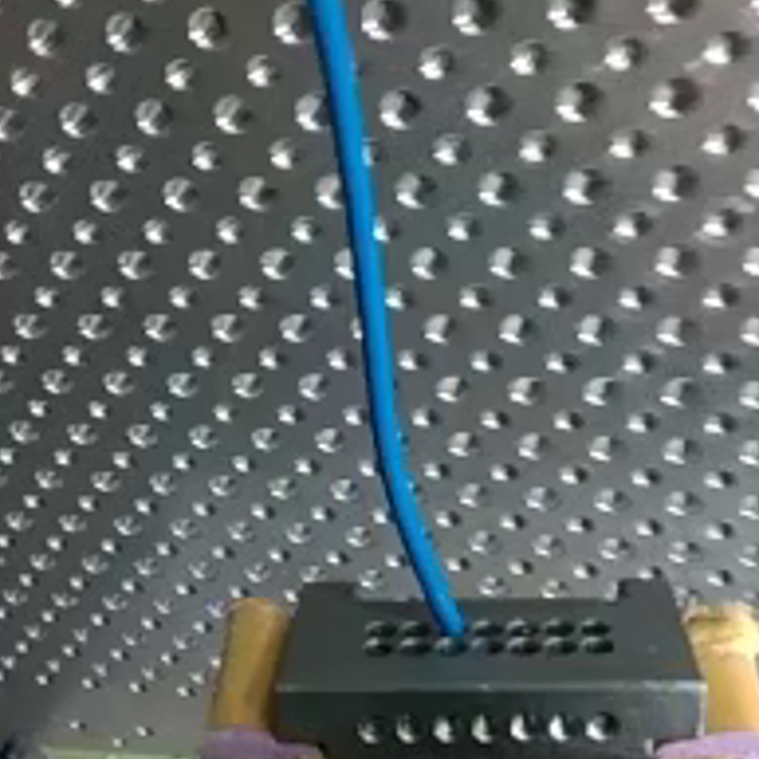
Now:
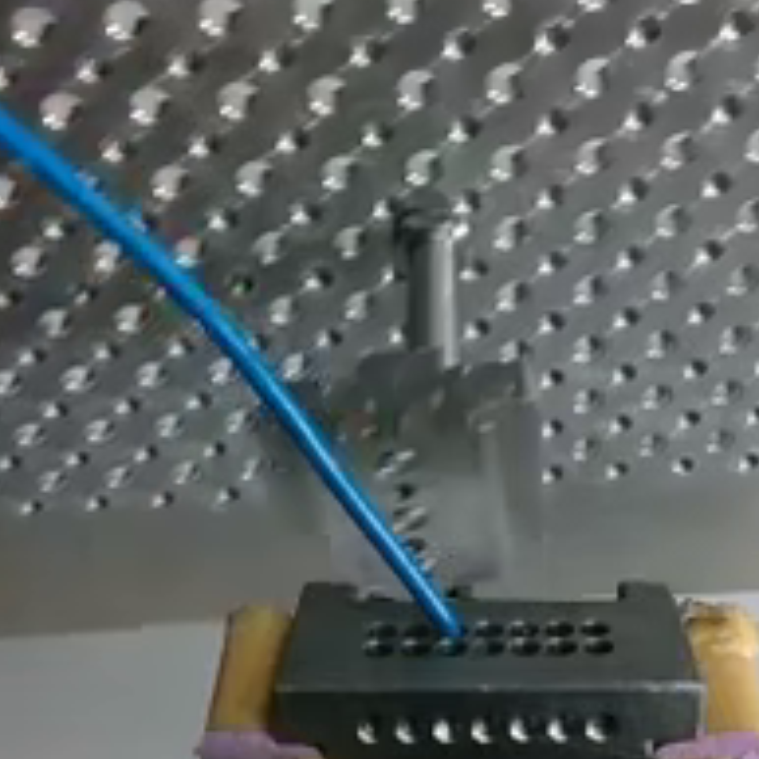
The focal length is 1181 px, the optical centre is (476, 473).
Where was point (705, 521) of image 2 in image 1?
out of view
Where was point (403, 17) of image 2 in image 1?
out of view
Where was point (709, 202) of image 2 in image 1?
out of view
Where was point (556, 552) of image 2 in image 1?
out of view
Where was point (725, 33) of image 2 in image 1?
out of view
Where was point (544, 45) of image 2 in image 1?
out of view
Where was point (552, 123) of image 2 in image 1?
out of view
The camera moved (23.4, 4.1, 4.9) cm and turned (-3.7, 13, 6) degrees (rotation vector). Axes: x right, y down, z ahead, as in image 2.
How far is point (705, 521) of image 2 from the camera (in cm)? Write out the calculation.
Same point in image 1: out of view, so can't triangulate
Depth ~ 37.5 cm
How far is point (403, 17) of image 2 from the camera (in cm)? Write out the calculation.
Same point in image 1: out of view, so can't triangulate
Depth ~ 25.1 cm
